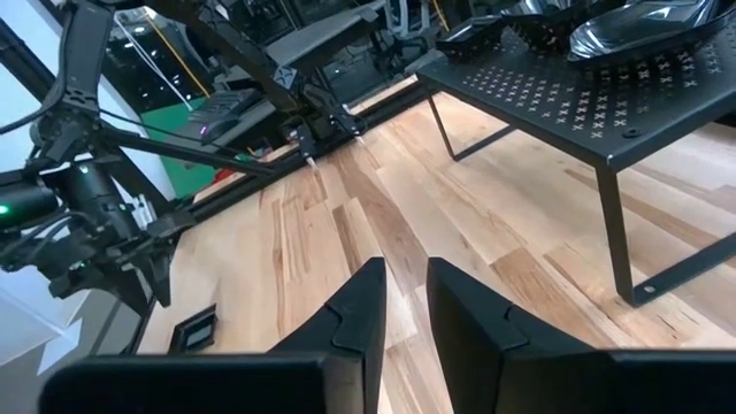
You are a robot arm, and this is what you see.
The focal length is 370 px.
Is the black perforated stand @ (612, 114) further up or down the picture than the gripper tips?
up
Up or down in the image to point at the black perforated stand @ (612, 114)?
up
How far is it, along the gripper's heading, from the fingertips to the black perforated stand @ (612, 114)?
140 mm
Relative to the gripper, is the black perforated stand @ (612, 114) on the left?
no
